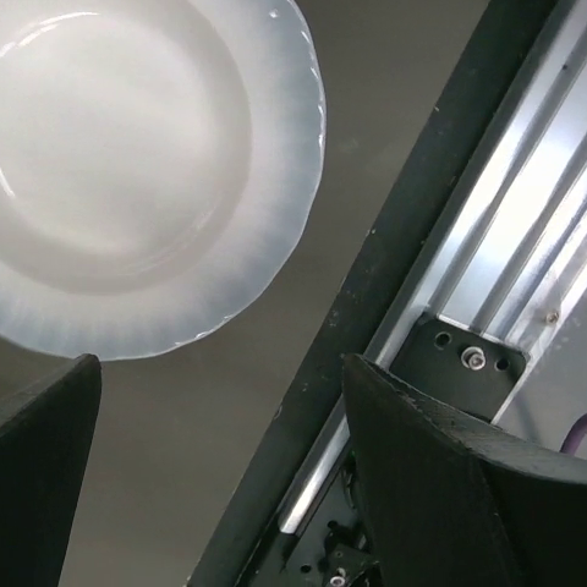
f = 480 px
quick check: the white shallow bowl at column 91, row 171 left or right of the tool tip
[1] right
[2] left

[2]

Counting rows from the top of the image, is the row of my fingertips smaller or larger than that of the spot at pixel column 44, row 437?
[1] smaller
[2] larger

[1]

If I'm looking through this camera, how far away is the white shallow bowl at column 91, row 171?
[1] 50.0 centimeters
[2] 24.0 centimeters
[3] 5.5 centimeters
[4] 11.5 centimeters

[2]

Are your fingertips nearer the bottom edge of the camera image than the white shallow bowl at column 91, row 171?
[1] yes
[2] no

[1]

